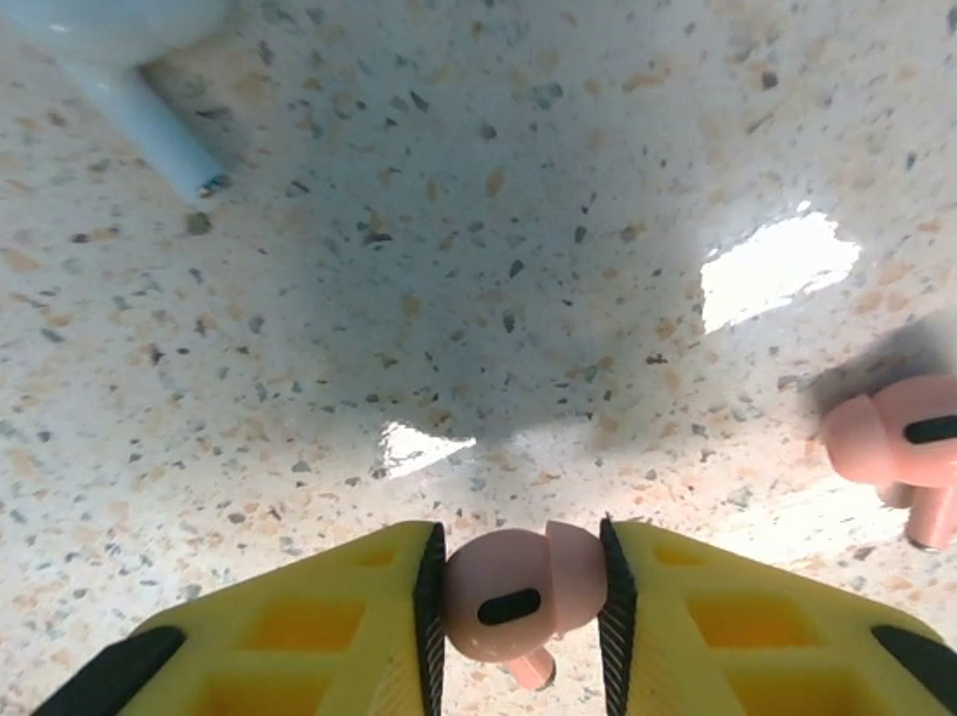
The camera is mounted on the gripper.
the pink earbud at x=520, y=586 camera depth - 8.5 centimetres.
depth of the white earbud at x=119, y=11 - 7.1 centimetres.
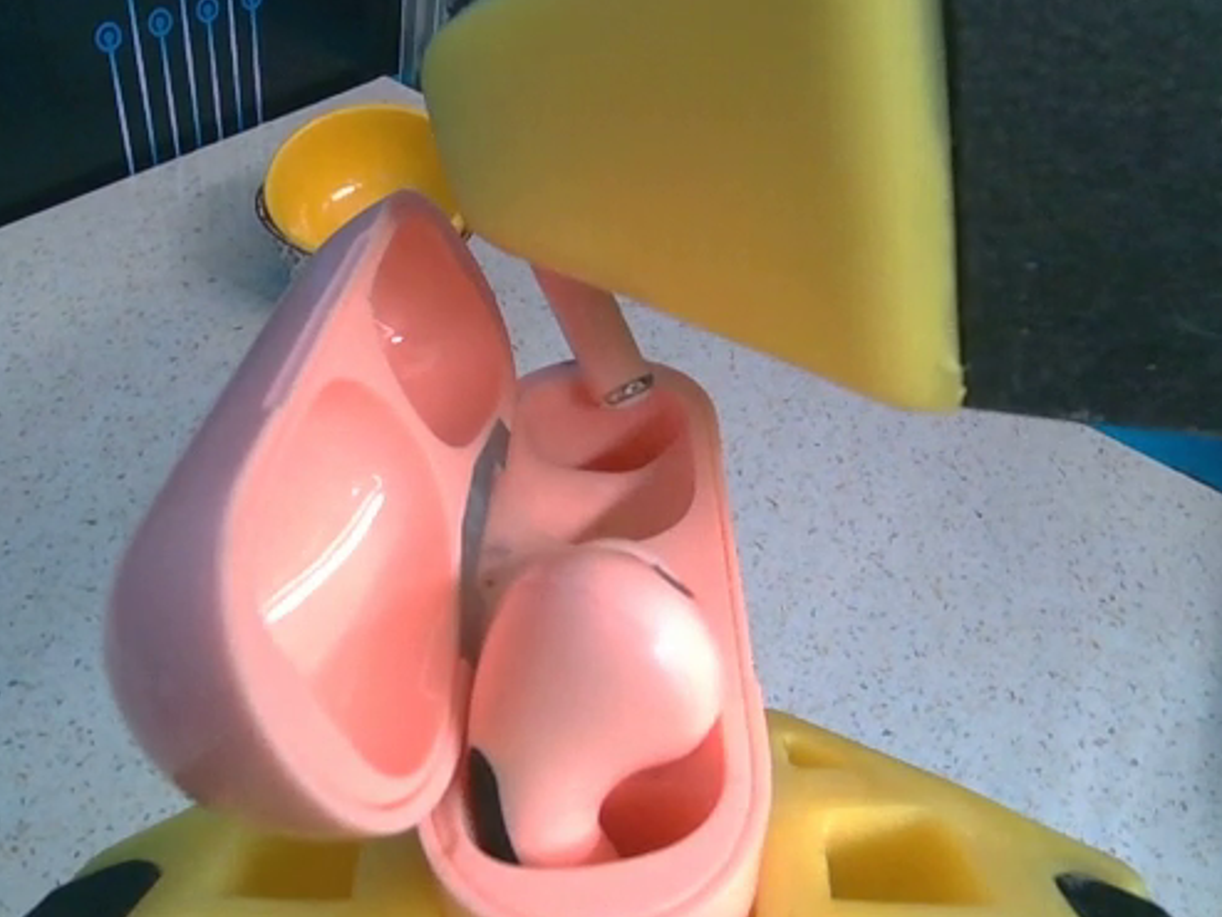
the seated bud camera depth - 6.1 centimetres.
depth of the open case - 5.7 centimetres.
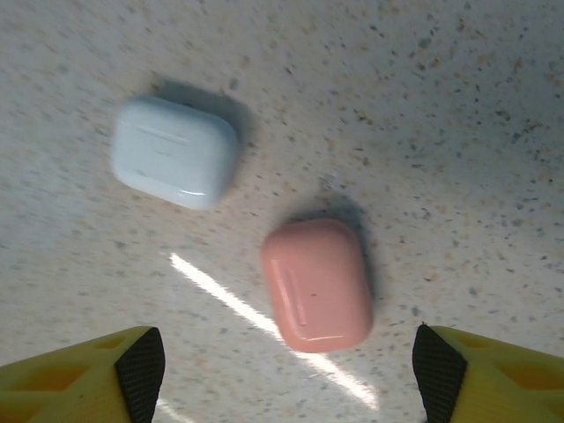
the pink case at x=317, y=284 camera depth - 14.7 centimetres.
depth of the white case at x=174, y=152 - 15.2 centimetres.
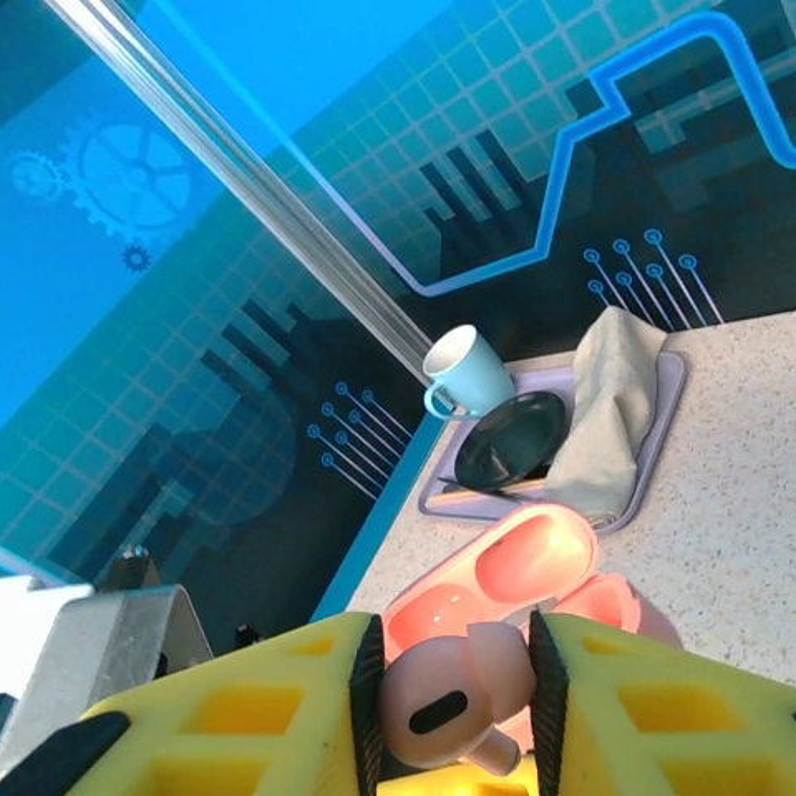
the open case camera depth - 14.9 centimetres.
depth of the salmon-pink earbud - 8.0 centimetres.
